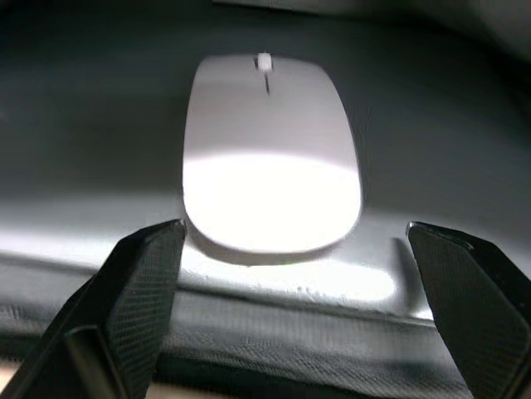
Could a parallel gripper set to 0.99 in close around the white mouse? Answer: no
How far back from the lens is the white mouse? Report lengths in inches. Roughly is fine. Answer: 4 in
